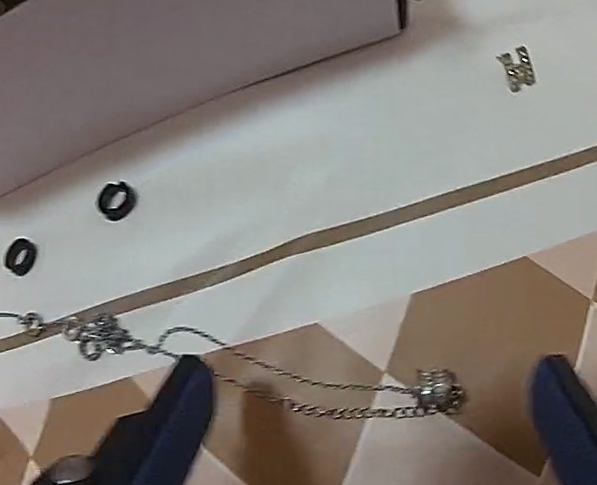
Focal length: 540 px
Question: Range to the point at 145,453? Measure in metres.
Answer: I'd estimate 0.083 m.

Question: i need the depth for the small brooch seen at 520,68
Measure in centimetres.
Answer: It's 15.7 cm away.

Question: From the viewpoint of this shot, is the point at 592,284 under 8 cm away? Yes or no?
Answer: no

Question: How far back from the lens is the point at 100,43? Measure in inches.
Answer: Somewhere near 5.5 in.

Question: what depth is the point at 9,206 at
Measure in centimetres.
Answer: The depth is 18.8 cm.

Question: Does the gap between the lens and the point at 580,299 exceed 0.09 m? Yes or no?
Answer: yes

